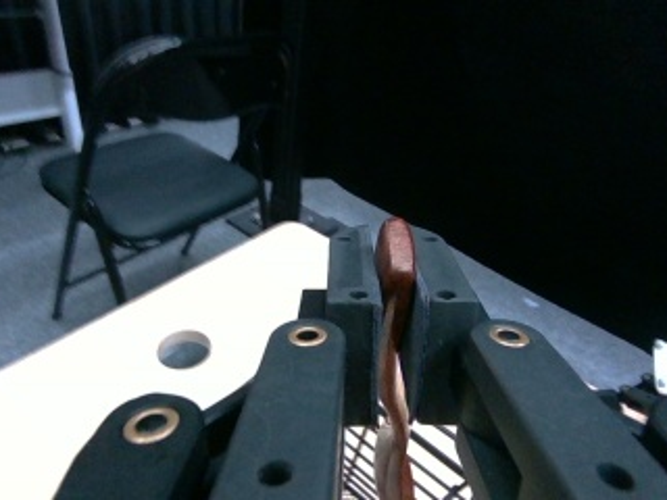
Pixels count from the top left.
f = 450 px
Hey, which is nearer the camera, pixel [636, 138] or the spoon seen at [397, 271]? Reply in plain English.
I'd say the spoon seen at [397, 271].
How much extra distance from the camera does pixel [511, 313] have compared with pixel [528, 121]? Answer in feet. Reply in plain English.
It's 0.7 feet deeper.
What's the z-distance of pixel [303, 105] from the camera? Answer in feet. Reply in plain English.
Approximately 4.7 feet.
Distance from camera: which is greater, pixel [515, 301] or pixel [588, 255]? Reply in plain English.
Pixel [515, 301], it's more distant.
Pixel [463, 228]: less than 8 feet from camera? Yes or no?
Yes.
